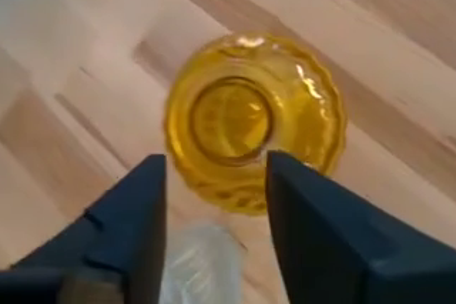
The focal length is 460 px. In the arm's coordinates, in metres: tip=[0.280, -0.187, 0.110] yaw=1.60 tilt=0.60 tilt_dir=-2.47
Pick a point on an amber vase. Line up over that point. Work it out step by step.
Amber vase: pixel (251, 119)
Going straight down, the gripper lands at: (241, 167)
Offset right in the image ≈ 0.003 m
Offset up in the image ≈ 0.013 m
Image right, in the arm's axes = (cos(yaw), sin(yaw)) = (cos(1.60), sin(1.60)) = (-0.029, 1.000)
Image up, in the arm's axes = (-sin(yaw), cos(yaw)) = (-1.000, -0.029)
Move = offset right · image right + offset up · image up = 0.003 · (-0.029, 1.000) + 0.013 · (-1.000, -0.029) = (-0.013, 0.003) m
New position = tip + move = (0.280, -0.187) + (-0.013, 0.003) = (0.267, -0.184) m
Length of the move = √((-0.013)² + 0.003²) = 0.013 m
Lined up before the move (within 0.02 m)? 0.013 < 0.02, so yes
